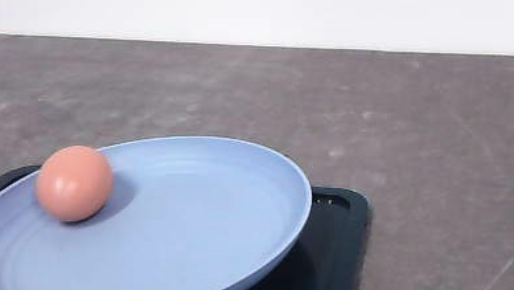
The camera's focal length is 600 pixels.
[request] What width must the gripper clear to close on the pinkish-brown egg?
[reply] 1.7 inches
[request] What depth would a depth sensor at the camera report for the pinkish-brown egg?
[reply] 14.3 inches
